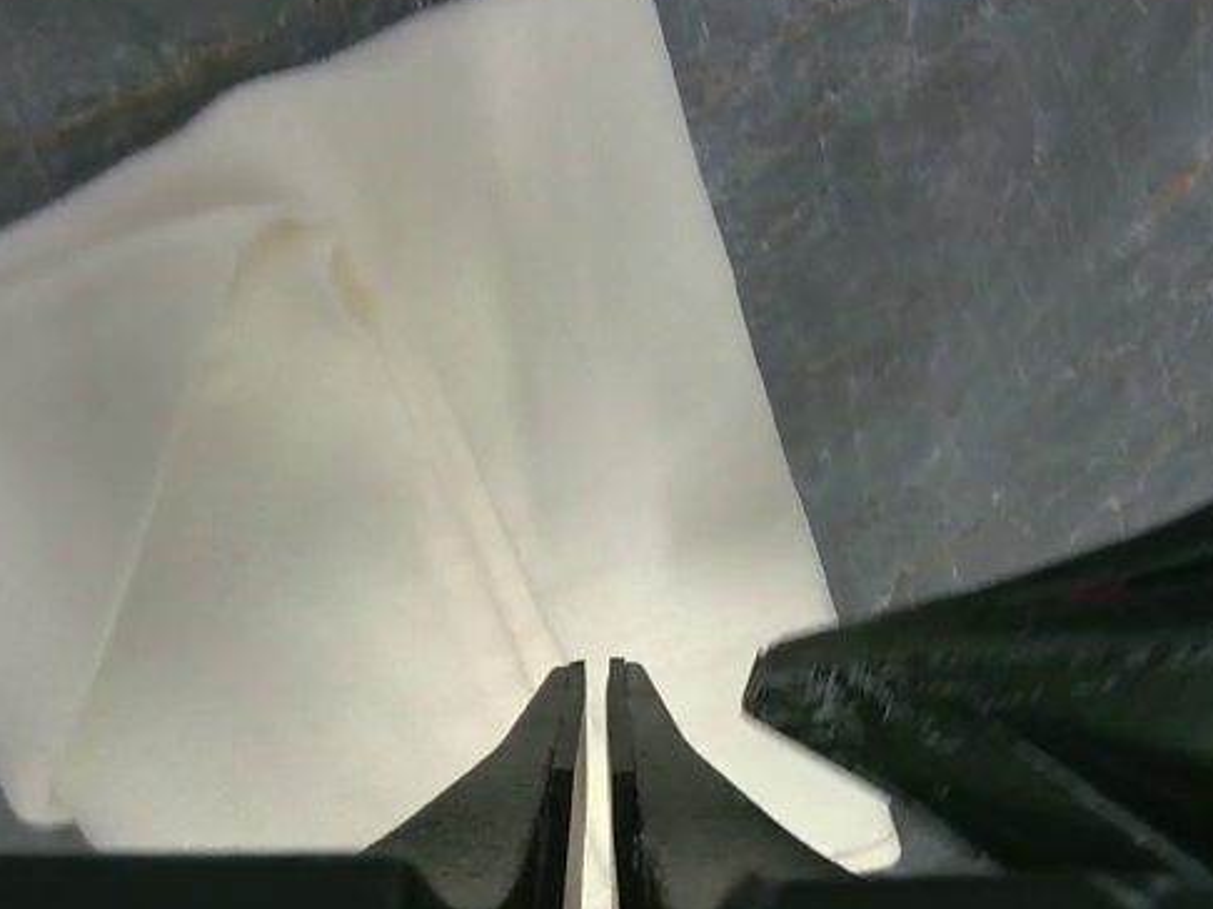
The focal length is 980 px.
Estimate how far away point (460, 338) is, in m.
0.177
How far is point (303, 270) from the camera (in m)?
0.154
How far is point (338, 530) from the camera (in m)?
0.169
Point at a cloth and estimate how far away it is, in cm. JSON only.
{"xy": [228, 485], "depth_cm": 15.6}
